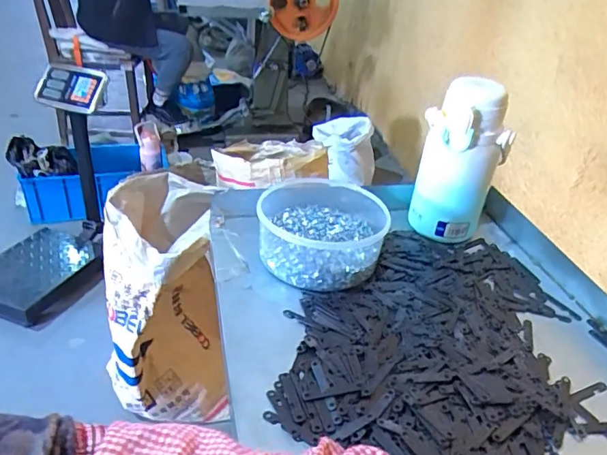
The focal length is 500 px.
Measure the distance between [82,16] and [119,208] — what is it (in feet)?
5.625

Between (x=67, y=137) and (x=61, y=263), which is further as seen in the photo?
(x=67, y=137)

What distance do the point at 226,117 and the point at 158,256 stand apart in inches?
75.99

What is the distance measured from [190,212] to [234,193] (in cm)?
69.4

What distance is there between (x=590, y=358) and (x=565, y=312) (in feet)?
0.239

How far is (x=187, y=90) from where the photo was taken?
2.743 m

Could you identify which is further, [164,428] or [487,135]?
[487,135]

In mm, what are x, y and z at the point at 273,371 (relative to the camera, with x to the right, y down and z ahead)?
(-27, 128, 444)

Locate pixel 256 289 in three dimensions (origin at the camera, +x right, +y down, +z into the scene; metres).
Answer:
(-0.052, 0.068, 0.549)

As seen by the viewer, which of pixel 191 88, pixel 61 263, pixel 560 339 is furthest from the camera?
pixel 191 88

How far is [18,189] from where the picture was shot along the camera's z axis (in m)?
2.103

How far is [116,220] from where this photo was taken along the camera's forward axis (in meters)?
1.137

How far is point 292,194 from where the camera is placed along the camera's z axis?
63.6 cm

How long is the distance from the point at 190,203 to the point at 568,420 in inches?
42.04

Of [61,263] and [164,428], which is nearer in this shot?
[164,428]

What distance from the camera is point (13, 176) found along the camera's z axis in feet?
6.780

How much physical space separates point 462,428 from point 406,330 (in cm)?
12.2

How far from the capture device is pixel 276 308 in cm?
52.3

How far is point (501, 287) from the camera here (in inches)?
22.75

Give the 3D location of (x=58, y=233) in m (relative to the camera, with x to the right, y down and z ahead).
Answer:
(-0.922, 0.024, 1.891)

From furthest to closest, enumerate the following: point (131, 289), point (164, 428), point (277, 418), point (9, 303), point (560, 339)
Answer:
point (9, 303) > point (131, 289) > point (560, 339) > point (277, 418) > point (164, 428)

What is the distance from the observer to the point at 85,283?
1.750 meters

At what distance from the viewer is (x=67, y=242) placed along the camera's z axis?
1.868m
